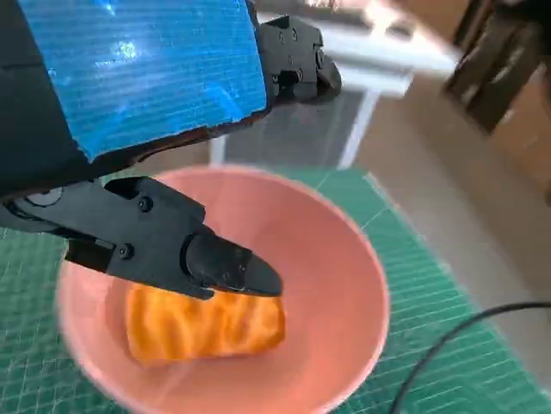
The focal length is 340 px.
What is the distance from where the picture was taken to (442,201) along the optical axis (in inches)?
74.59

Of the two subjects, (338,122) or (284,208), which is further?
(338,122)

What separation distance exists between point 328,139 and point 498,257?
1.070m

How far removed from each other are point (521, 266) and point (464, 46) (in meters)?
1.997

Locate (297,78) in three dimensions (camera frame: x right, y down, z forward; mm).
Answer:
(9, -49, 127)

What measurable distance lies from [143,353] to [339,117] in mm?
1149

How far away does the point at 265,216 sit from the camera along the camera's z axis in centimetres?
29.6

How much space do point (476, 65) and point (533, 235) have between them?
1.602 meters

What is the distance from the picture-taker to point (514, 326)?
1341mm

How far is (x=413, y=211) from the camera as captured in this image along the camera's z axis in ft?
5.825

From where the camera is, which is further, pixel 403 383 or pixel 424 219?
pixel 424 219

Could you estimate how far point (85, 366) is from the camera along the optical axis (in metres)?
0.146

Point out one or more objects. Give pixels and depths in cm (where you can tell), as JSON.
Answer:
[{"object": "bread", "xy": [204, 324], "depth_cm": 21.3}, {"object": "bowl", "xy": [349, 264]}]

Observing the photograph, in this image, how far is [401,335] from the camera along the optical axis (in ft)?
1.003

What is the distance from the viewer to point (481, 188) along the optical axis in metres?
2.076

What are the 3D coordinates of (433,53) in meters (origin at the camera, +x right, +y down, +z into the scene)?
(0.433, -0.425, 0.912)

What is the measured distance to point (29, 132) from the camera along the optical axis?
50mm

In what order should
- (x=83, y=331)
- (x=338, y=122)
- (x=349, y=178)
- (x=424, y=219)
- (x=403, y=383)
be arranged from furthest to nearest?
(x=424, y=219) > (x=338, y=122) > (x=349, y=178) > (x=403, y=383) > (x=83, y=331)
